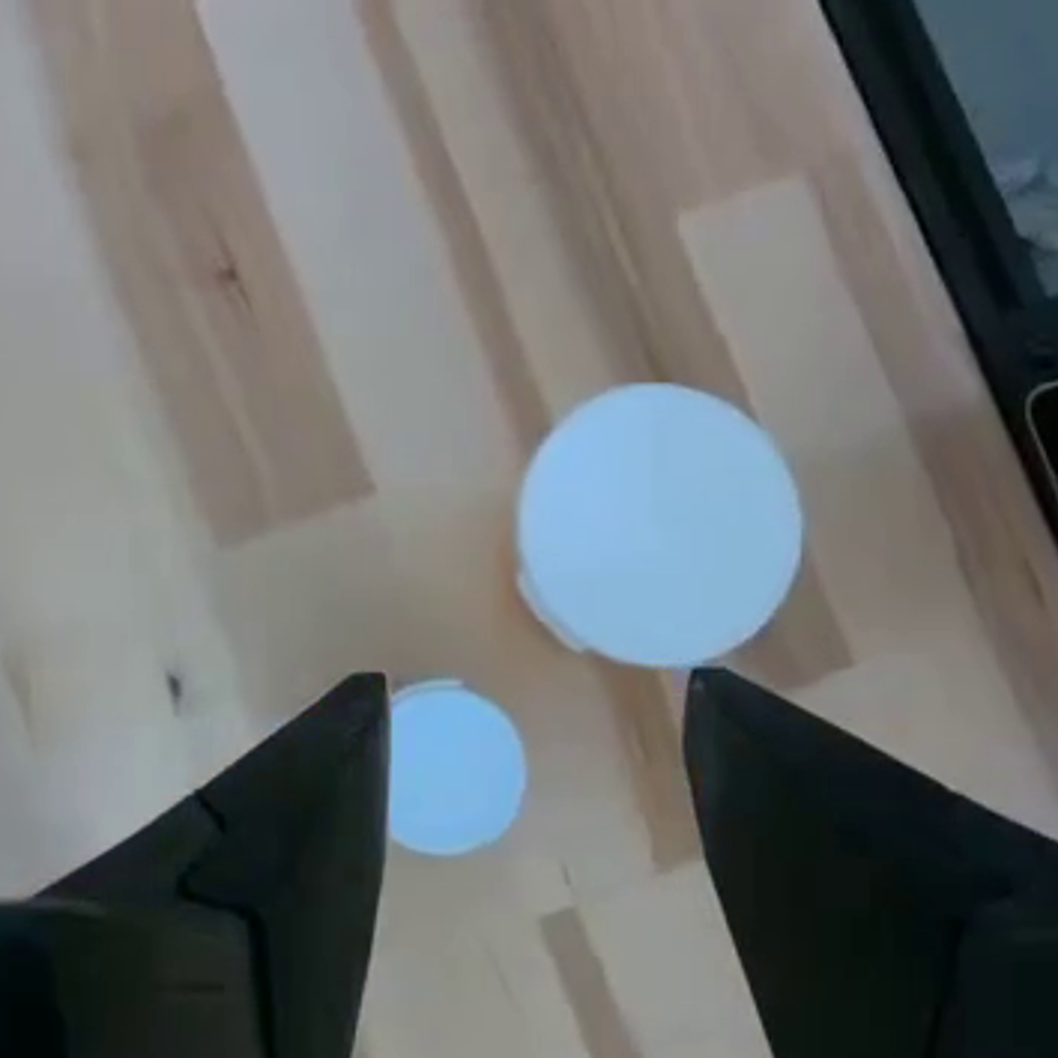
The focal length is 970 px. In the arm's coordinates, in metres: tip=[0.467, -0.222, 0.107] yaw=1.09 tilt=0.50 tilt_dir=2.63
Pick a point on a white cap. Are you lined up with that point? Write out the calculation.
White cap: at (661, 518)
Spot straight below the gripper: (509, 711)
Gap right in the picture ~ 0.023 m
Gap up in the picture ~ 0.030 m
Picture right, in the arm's axes = (cos(yaw), sin(yaw)) = (cos(1.09), sin(1.09)) = (0.462, 0.887)
Picture up, in the arm's axes = (-sin(yaw), cos(yaw)) = (-0.887, 0.462)
Move = gap right * picture right + gap up * picture up = 0.023 * (0.462, 0.887) + 0.030 * (-0.887, 0.462) = (-0.016, 0.034) m
Goal = tip + move = (0.467, -0.222) + (-0.016, 0.034) = (0.451, -0.188) m
Distance to move = sqrt((-0.016)**2 + 0.034**2) = 0.038 m
Lined up (within 0.02 m)? 0.038 >= 0.02, so no
